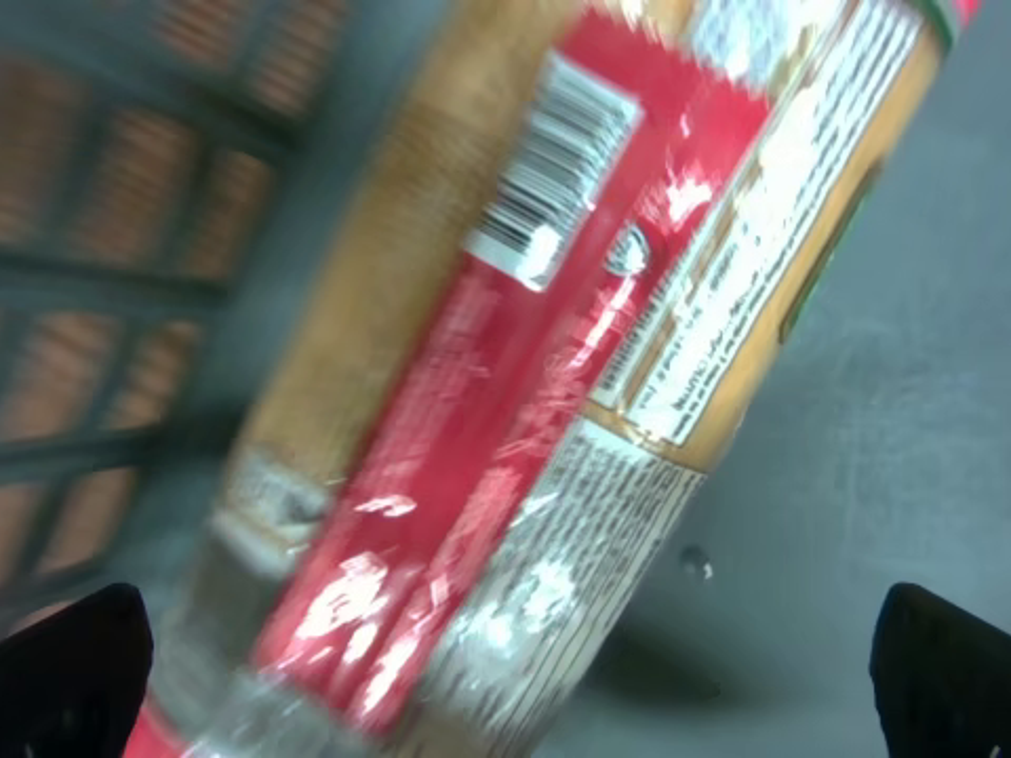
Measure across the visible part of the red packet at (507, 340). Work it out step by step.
Physical size ≈ 12.5 cm
Endpoints: (298, 690), (679, 54)
Size in pixels = √((679 - 298)² + (690 - 54)²) = 741 px
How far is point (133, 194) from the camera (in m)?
0.12
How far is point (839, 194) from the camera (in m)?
0.11
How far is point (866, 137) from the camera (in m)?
0.10
